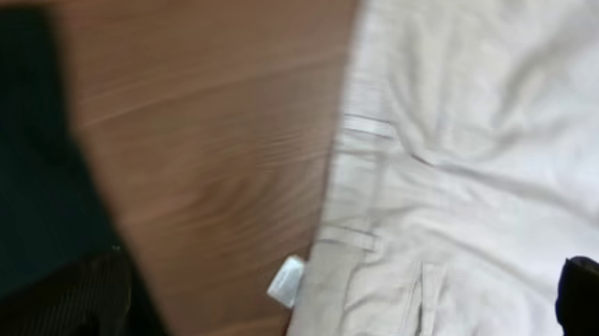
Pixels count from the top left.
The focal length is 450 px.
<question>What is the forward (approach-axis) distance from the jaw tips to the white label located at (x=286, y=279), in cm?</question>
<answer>22.3 cm from the fingertips.</answer>
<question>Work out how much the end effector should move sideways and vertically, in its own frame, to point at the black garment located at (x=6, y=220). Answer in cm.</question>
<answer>Aligning the claw with the black garment located at (x=6, y=220) in the tool frame takes 28.4 cm to the left and 17.2 cm down.</answer>
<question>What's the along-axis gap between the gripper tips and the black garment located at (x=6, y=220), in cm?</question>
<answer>Roughly 22.3 cm ahead of the tips.</answer>
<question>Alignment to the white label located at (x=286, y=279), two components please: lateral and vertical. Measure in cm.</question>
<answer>Adjust 5.3 cm to the left and 23.7 cm down.</answer>
